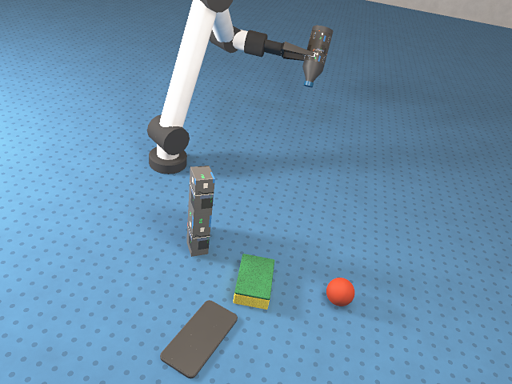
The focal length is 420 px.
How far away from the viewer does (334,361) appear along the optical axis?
754mm

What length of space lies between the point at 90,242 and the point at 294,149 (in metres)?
0.694

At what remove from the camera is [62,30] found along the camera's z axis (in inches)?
75.64

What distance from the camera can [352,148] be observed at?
4.579ft

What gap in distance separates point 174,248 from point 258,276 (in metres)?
0.206

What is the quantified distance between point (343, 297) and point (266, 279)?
6.08 inches

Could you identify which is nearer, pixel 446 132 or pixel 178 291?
pixel 178 291

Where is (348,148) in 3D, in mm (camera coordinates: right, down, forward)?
(308, -145, 1392)

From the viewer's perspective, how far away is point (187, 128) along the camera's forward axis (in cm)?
135.4

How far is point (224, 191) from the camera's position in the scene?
1112mm

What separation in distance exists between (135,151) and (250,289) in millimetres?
601

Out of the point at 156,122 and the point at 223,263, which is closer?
the point at 223,263

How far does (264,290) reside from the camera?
2.678 feet

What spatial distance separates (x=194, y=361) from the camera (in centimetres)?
70.9

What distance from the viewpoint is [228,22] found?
1.162 metres

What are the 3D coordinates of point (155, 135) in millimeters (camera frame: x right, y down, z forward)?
(-263, -147, 1094)

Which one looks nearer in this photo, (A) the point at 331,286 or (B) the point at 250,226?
(A) the point at 331,286
